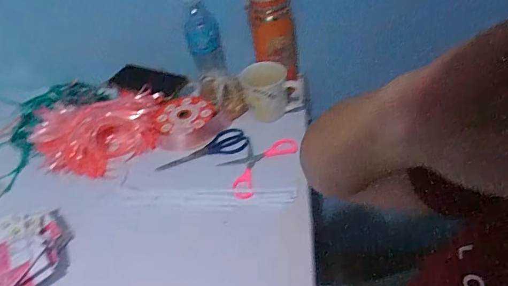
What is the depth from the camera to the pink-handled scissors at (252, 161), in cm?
67.9
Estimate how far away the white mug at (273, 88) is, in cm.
74.9
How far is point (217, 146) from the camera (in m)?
0.710
